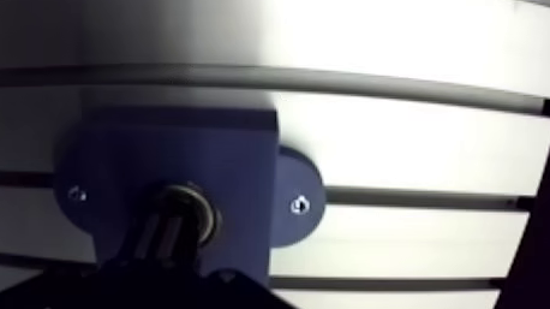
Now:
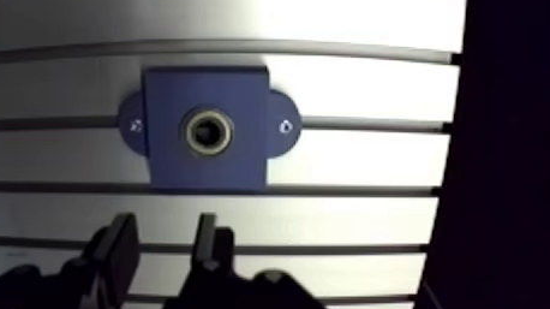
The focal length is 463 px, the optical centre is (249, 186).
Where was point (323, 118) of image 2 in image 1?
[359, 189]
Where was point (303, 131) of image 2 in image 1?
[328, 208]
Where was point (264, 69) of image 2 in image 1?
[272, 116]
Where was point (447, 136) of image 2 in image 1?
[525, 214]
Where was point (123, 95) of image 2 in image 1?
[60, 146]
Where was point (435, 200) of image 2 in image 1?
[494, 291]
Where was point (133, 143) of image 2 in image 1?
[74, 215]
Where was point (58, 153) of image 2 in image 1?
out of view
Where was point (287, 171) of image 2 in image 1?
[297, 258]
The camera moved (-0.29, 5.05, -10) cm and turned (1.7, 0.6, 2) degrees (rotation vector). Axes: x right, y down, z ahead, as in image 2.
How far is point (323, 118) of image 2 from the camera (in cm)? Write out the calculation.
Same point in image 1: (359, 189)
Lens distortion: small
With the camera's turn undone = (359, 189) rotated by (-1.7, -0.6, -2) degrees = (354, 199)
Disparity in y = 199 - 118 = 81 px
Pixels from centre = 199 - 186 = 13 px
Depth = (focal length * move down - pixels from centre * move ahead) / disparity = (463 * 5.05 - 13 * (-10)) / 81 = (2338.15 - (-130)) / 81 = 2468.15 / 81 = 30.5 cm
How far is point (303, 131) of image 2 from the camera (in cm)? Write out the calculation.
Same point in image 1: (328, 208)
Lens distortion: small
With the camera's turn undone = (328, 208) rotated by (-1.7, -0.6, -2) degrees = (324, 219)
Disparity in y = 219 - 131 = 88 px
Pixels from centre = 219 - 186 = 33 px
Depth = (focal length * move down - pixels from centre * move ahead) / disparity = (463 * 5.05 - 33 * (-10)) / 88 = (2338.15 - (-330)) / 88 = 2668.15 / 88 = 30.3 cm
